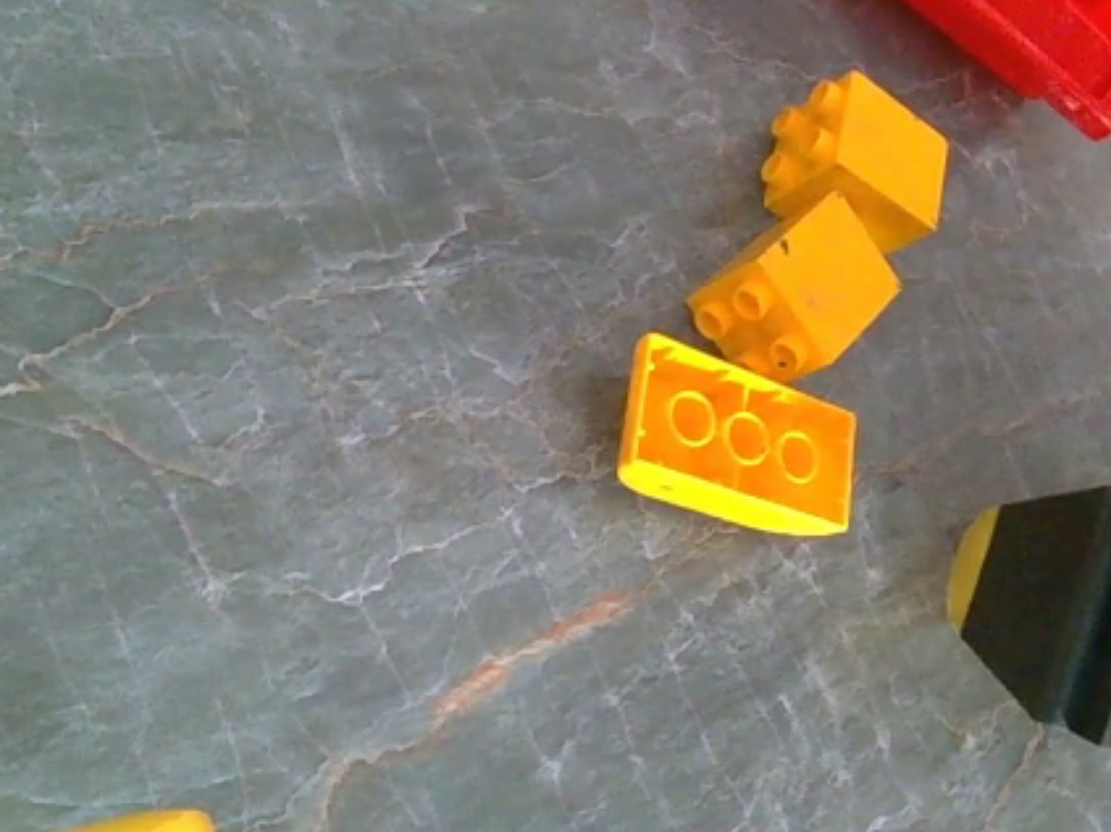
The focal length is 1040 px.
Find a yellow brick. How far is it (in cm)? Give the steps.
Pixel: (854, 140)
Opposite edges: (776, 130), (940, 184)
Size in pixels = sqrt((940 - 776)^2 + (184 - 130)^2) = 173 px
True size ≈ 4.9 cm
Depth = focal length * true size / size in pixels = 1040 * 4.9 / 173 = 29.5 cm
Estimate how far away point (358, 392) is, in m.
0.215
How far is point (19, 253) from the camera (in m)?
0.183
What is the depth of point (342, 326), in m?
0.215
